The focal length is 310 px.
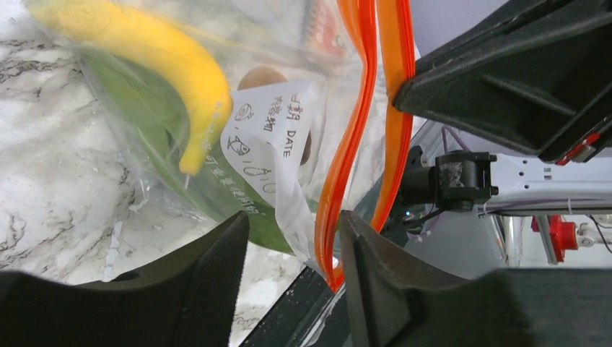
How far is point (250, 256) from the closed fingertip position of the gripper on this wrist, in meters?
0.21

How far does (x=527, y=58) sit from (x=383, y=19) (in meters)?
0.06

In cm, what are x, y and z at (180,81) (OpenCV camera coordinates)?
(-8.4, -6.3, 20.3)

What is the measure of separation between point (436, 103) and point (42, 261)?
28.0 centimetres

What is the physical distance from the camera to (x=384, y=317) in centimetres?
6.9

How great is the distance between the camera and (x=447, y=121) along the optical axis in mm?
140

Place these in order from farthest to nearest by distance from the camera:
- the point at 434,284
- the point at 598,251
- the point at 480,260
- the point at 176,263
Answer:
the point at 598,251 > the point at 480,260 > the point at 176,263 > the point at 434,284

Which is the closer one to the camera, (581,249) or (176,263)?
(176,263)

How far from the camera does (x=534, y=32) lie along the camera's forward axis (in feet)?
0.39

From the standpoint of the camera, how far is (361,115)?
0.412 ft

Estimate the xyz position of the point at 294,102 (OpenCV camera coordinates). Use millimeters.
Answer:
(-6, -33, 136)

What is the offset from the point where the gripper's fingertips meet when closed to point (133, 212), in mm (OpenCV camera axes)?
(-144, 11, 119)

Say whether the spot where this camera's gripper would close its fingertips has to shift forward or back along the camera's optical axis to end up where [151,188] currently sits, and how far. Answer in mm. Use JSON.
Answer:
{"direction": "forward", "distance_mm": 131}

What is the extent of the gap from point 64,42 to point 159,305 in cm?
28.1

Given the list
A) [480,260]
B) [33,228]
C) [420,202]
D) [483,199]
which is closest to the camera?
[33,228]

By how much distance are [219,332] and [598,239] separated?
155.8 centimetres

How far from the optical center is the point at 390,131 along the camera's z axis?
0.486 feet

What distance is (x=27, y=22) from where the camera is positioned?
23.3cm

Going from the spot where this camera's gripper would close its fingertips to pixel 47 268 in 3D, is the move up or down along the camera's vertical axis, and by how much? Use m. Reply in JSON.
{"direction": "down", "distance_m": 0.048}

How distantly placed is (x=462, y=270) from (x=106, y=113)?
28.16 inches

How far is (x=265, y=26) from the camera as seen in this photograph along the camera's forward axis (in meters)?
0.38

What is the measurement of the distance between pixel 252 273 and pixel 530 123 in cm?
28.6

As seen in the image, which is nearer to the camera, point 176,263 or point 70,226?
point 176,263

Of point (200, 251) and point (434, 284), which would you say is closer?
point (434, 284)

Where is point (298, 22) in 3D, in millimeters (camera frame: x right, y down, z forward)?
(-14, -208, 418)

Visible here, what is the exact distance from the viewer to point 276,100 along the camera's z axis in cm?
13.9

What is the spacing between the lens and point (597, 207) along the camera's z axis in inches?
22.42
